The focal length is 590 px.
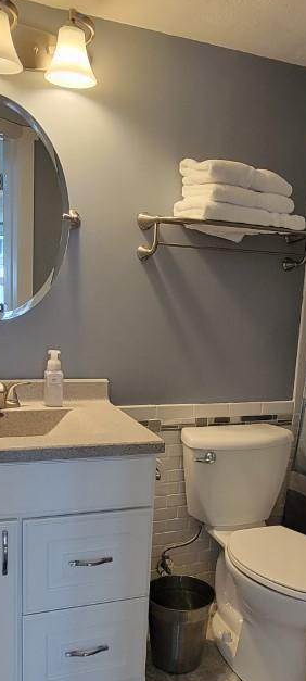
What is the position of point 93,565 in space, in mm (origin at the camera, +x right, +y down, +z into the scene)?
(-155, 593, 1491)

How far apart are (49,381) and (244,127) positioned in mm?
1096

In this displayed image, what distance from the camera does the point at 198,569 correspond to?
2.18 metres

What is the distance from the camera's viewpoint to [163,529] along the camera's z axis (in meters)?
2.10

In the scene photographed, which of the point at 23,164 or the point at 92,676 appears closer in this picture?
the point at 92,676

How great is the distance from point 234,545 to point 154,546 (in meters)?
0.40

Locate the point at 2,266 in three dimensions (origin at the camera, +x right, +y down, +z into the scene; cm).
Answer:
(-46, -21, 186)

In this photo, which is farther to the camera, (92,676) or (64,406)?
(64,406)

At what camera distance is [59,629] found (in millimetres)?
1487

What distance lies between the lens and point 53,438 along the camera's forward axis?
149cm

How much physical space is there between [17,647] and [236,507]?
33.5 inches

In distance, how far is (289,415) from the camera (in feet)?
7.51

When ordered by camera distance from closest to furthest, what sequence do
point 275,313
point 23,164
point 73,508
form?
point 73,508, point 23,164, point 275,313

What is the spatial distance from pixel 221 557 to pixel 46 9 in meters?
1.83

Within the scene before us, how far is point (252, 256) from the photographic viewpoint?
2158 mm

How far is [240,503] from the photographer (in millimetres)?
1978

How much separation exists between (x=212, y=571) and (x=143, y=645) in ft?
2.24

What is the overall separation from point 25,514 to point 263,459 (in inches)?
35.0

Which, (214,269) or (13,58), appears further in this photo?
(214,269)

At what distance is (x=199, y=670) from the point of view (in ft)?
6.12

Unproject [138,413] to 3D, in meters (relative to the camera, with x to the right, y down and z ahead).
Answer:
(-0.05, 0.26, 2.03)

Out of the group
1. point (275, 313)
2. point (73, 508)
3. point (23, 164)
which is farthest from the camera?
point (275, 313)

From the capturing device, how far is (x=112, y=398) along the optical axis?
2.01m
